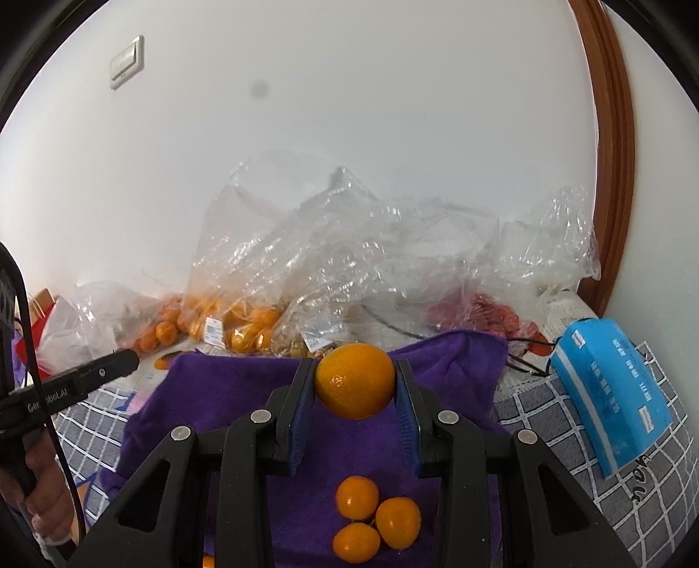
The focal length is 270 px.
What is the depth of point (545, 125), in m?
0.259
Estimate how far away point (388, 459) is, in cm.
19.7
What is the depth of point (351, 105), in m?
0.276
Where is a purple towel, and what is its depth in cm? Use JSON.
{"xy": [205, 393], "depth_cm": 26.6}
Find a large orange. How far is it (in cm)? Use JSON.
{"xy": [355, 377], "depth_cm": 10.0}
